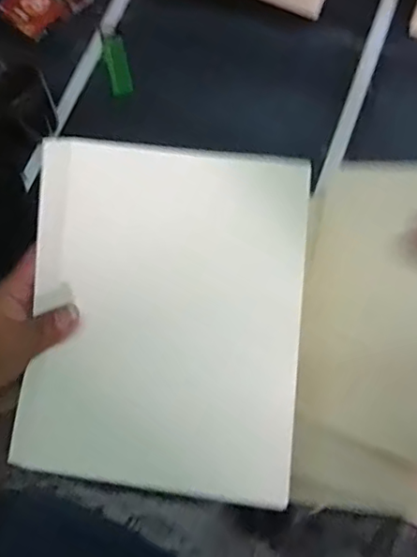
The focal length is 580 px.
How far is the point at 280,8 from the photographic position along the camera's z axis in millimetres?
575

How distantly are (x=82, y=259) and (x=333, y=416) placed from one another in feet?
0.774

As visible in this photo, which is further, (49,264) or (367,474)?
(367,474)

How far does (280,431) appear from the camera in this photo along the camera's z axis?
381mm

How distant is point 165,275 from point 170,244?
2.1 centimetres

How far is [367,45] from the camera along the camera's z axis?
0.599 m

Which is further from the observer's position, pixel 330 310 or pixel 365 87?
pixel 365 87

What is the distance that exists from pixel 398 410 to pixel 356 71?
338 mm

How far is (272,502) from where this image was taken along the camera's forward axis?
37.6 cm

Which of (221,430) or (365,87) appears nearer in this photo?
(221,430)

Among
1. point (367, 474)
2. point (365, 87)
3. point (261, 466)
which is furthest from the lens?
point (365, 87)

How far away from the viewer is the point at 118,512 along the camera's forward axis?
54.4 cm

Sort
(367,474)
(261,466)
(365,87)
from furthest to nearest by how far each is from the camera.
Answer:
(365,87) > (367,474) > (261,466)

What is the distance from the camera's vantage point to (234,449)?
1.270ft

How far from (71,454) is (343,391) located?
0.214 metres

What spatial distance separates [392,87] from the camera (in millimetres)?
582

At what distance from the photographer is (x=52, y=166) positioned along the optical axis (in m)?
0.384

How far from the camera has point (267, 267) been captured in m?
0.391

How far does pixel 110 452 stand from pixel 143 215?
0.510ft

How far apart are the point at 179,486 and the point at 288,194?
199 mm

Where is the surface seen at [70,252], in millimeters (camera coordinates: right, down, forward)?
(-93, -18, 397)

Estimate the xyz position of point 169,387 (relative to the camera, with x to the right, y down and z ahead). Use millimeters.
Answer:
(-26, 70, 400)

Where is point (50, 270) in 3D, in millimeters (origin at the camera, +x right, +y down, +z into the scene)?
(-108, -7, 401)
